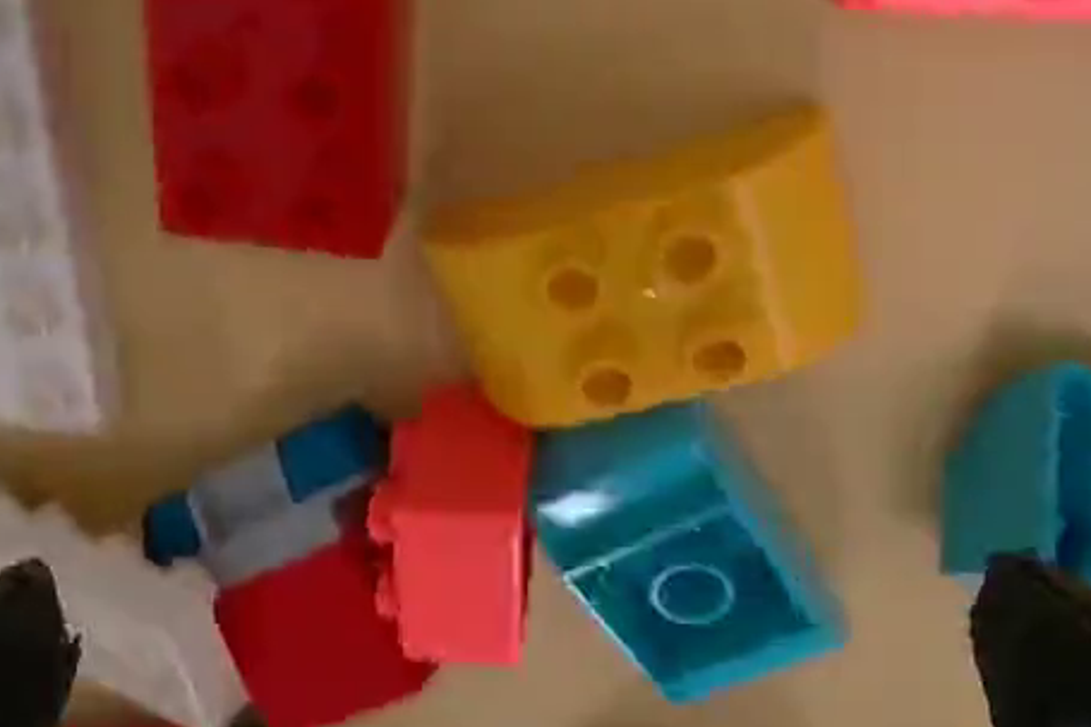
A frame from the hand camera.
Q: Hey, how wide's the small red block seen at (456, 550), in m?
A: 0.026 meters
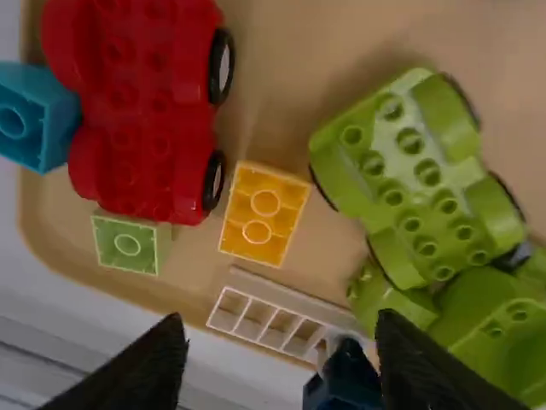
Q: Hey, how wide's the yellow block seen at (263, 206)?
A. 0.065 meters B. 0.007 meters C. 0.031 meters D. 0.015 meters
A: C. 0.031 meters
